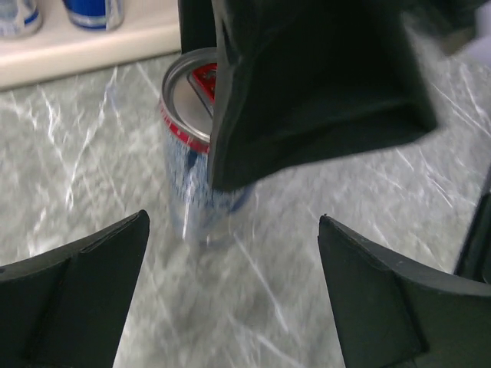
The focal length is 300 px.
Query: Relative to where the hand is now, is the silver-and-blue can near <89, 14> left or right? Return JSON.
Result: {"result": "left"}
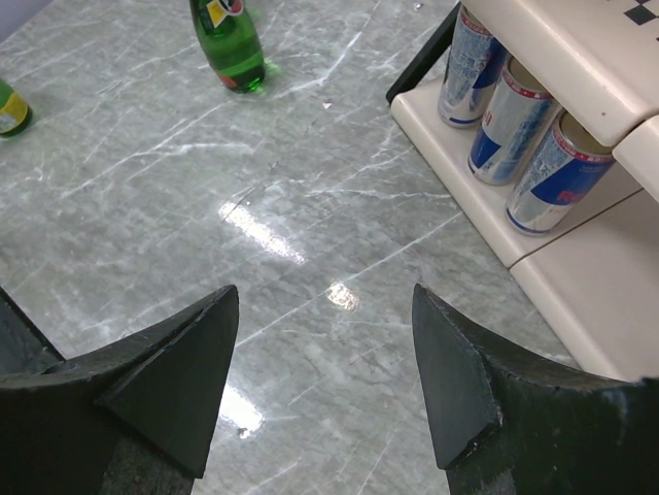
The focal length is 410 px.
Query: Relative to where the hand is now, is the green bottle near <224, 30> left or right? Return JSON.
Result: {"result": "left"}
